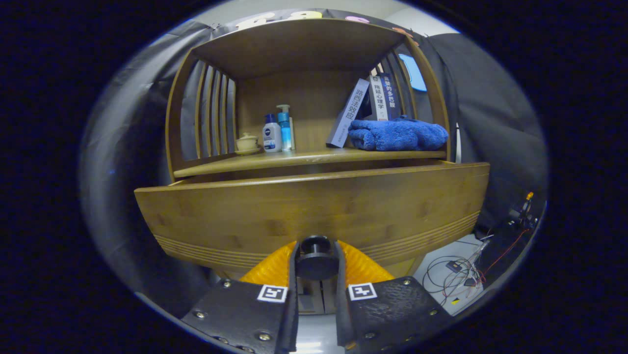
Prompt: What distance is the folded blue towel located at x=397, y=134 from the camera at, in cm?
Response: ~21.8 cm

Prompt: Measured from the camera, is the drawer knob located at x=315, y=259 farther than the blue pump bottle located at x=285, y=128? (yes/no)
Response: no

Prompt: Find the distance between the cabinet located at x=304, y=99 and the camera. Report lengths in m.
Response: ~0.507 m

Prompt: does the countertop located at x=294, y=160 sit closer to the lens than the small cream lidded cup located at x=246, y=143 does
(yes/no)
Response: yes

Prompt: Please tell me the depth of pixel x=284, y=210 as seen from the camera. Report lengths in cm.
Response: ~13.5 cm

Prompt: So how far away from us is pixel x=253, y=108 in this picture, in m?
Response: ~0.503 m

